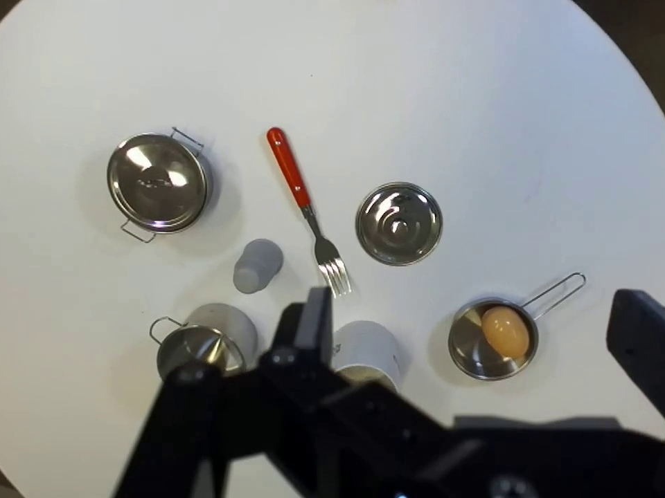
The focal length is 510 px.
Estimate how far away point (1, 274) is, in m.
0.59
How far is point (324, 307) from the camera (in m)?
0.14
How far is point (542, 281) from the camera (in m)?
0.56
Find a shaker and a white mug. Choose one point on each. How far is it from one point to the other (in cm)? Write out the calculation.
Shaker: at (257, 267), depth ≈ 49.5 cm
White mug: at (364, 362), depth ≈ 50.0 cm
Offset in the image plane ≈ 14.0 cm
Depth offset = 50.0 - 49.5 = 0.5 cm
Distance = sqrt(offset in the image plane^2 + depth offset^2) = sqrt(14.0^2 + 0.5^2) = 14.0 cm
